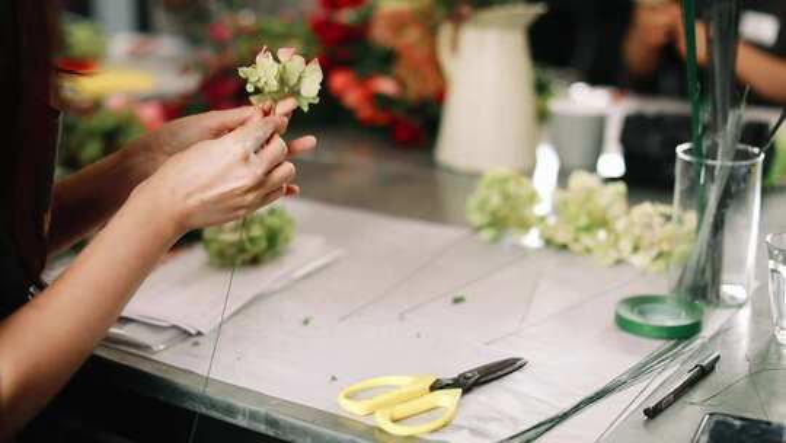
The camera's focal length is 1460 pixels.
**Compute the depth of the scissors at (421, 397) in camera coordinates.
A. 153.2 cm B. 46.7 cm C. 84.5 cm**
A

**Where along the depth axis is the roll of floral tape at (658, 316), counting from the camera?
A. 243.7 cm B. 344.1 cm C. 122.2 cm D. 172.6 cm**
D

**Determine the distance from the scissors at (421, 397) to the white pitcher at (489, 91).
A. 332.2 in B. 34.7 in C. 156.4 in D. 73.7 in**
B

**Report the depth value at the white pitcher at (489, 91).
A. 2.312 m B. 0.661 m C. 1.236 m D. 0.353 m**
A

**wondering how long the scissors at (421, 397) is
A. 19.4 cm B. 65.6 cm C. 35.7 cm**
A

